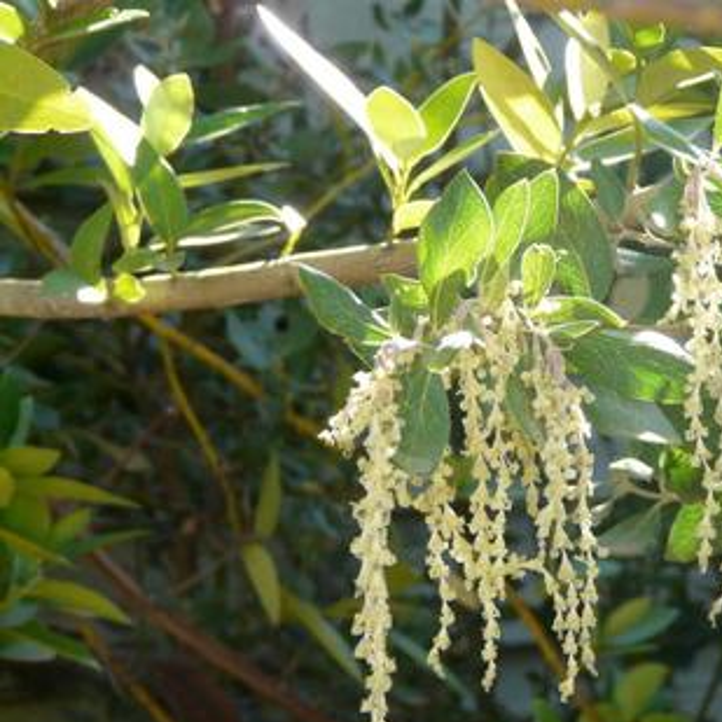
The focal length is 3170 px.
[request] how far away is the pale yellow flower tassel at (x=716, y=379) from the camera in this shot
[reply] 42.2 inches
[request] More than 100 inches between the camera and the spot at (x=454, y=288)?
[reply] nope
[request] What's the camera depth reading for the spot at (x=613, y=363)?
[reply] 42.4 inches
[request] For this image, determine the depth of the spot at (x=601, y=342).
[reply] 42.4 inches
[request] Under 20 inches from the camera, the spot at (x=449, y=370)?
[reply] nope
